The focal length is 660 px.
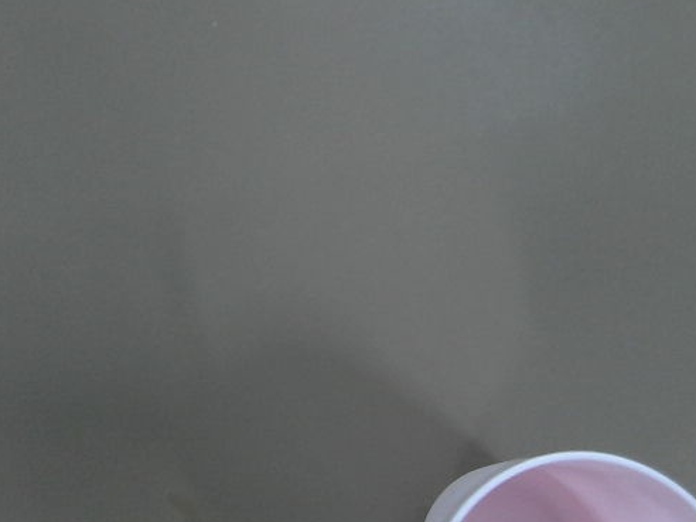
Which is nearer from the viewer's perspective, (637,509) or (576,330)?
(637,509)

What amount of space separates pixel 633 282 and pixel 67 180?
22.5cm

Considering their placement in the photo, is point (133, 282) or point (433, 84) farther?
point (433, 84)

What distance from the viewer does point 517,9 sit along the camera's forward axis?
0.280 metres

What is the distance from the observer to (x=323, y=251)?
0.256 meters

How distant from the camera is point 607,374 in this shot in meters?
0.252

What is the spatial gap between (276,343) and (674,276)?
6.35 inches

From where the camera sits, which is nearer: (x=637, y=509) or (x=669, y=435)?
(x=637, y=509)

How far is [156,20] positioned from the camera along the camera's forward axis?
0.886ft

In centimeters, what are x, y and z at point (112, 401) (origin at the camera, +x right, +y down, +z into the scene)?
(-8.5, 5.0, 24.1)

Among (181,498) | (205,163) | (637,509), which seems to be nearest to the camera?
(637,509)

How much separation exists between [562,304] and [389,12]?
141 mm

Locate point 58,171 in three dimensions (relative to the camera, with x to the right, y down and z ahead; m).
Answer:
(-0.110, -0.034, 0.256)

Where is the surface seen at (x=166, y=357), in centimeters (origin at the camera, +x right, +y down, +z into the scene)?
(-6.7, 3.5, 24.5)

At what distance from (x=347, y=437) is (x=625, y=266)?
13.0 cm

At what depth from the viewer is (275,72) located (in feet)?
0.881

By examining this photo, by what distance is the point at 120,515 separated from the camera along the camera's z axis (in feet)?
0.768

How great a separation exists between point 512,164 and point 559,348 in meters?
0.076

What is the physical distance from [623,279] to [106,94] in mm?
218

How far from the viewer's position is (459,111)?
0.885ft

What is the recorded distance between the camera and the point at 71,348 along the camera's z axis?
0.800 ft

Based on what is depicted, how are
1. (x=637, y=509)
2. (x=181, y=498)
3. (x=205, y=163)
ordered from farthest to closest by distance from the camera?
(x=205, y=163) → (x=181, y=498) → (x=637, y=509)

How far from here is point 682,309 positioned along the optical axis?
259 millimetres
